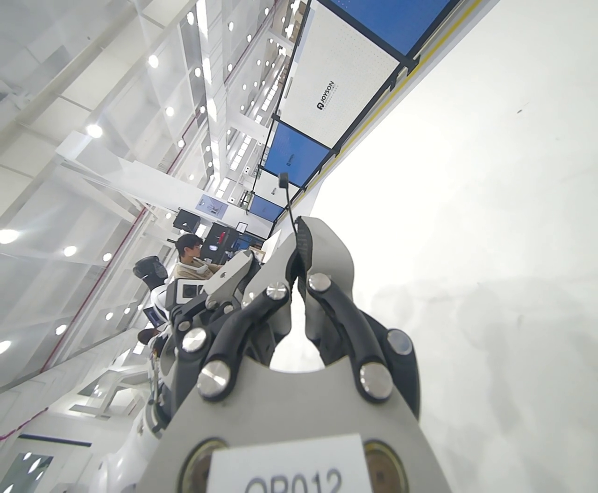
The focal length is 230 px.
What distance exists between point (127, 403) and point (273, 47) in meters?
9.715

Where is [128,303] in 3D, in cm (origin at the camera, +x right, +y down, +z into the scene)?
(-504.8, 198.5, 598.4)

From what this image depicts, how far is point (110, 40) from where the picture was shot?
3.535 metres

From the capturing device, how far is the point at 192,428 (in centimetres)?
5.3

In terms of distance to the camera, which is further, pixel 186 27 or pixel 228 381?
pixel 186 27

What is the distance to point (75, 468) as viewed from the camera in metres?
3.713

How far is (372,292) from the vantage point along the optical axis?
264mm

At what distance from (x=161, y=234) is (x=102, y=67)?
12.676 ft

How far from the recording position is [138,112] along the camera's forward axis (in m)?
4.356

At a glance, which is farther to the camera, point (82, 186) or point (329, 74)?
point (82, 186)

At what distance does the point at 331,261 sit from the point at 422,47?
2.579m

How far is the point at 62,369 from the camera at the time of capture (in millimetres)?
4675

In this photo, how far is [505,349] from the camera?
129mm

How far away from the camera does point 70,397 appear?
4.483 meters

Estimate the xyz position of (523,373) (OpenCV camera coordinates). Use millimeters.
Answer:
(123, 78, 117)

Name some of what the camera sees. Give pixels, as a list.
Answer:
- zip tie (288,200)

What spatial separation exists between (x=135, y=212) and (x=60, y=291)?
2235 millimetres

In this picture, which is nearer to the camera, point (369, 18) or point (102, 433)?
point (369, 18)
